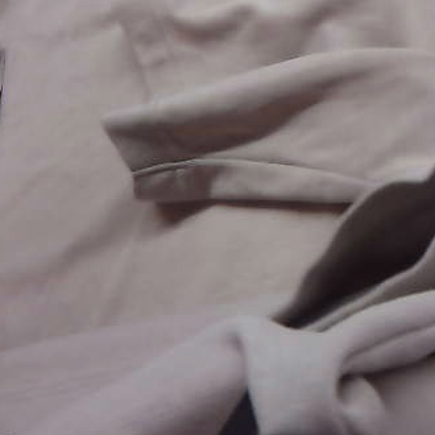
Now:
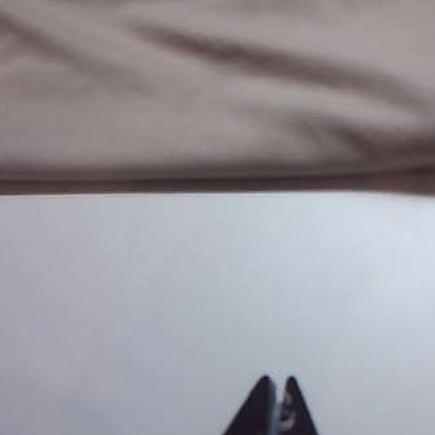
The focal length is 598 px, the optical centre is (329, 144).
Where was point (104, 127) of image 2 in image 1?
out of view
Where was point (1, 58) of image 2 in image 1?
out of view
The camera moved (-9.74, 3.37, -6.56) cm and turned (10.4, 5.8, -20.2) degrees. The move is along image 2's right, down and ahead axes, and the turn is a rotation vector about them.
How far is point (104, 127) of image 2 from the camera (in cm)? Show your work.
Same point in image 1: out of view, so can't triangulate
Depth ≈ 39.4 cm
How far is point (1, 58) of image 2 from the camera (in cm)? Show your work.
Same point in image 1: out of view, so can't triangulate
Depth ≈ 45.7 cm
